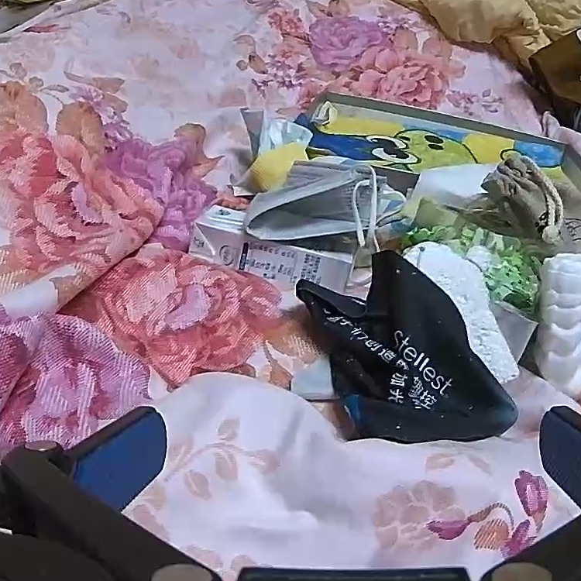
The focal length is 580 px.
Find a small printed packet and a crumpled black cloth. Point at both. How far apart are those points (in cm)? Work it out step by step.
Small printed packet: pixel (262, 255), depth ≈ 38.7 cm
Crumpled black cloth: pixel (409, 352), depth ≈ 32.3 cm
Gap in the image plane ≈ 10.8 cm
Depth gap = 38.7 - 32.3 = 6.4 cm
Straight-line distance = √(gap in the image plane² + depth gap²) = √(10.8² + 6.4²) = 12.6 cm
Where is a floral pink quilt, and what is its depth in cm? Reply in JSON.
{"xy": [53, 220], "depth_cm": 31.4}
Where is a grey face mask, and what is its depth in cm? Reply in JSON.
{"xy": [324, 204], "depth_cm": 38.7}
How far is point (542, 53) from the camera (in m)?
0.844
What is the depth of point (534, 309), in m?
0.356
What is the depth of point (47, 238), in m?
0.302
